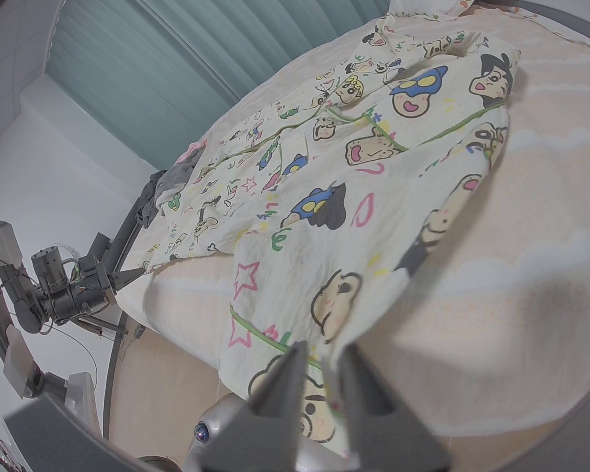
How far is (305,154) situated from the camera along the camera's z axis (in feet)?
0.683

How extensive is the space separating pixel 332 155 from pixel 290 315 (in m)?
0.128

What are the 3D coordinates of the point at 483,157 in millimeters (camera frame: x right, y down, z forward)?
(100, -43, 74)

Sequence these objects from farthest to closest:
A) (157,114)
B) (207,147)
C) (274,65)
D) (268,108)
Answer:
(157,114) > (274,65) > (207,147) > (268,108)

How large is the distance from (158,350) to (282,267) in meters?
1.505

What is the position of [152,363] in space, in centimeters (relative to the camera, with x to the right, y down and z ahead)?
(-100.1, 85.9, 105.5)

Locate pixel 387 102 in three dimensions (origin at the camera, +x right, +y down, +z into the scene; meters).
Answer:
(0.073, -0.111, 0.133)

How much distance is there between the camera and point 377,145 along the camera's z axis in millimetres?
137

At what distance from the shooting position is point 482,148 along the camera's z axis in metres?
0.076

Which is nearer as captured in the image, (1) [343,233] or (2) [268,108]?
(1) [343,233]

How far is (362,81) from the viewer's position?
20.1 cm

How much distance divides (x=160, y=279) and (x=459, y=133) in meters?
0.451

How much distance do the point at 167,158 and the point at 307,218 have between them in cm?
278.8

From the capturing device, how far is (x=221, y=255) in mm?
218

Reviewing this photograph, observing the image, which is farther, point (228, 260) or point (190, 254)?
point (190, 254)

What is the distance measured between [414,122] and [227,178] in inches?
11.82

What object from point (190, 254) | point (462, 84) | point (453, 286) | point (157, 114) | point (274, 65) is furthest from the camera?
point (157, 114)

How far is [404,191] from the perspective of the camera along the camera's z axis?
11.9 cm

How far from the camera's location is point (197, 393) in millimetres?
703

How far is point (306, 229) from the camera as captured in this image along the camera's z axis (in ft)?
0.494

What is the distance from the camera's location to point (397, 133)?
12.8 centimetres

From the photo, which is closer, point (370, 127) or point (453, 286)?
point (453, 286)

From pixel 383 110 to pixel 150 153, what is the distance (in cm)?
292.9
